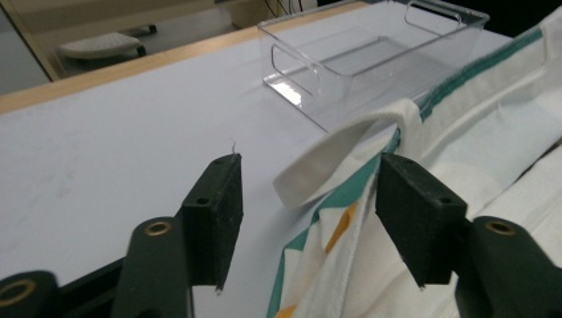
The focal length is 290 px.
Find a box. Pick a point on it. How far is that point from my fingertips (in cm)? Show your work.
Where the fingertips would meet: pixel (305, 178), depth ≈ 11.4 cm
Box: pixel (355, 54), depth ≈ 45.2 cm
Forward = object depth - fingertip depth = 45.2 - 11.4 = 33.8 cm
Right of the fingertips ≈ 10.8 cm
Down from the fingertips ≈ -17.1 cm
Total distance = √(forward² + right² + down²) = √(33.8² + 10.8² + (-17.1)²) = 39.4 cm
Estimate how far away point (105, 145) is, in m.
0.312
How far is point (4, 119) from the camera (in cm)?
34.5
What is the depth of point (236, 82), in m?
0.397
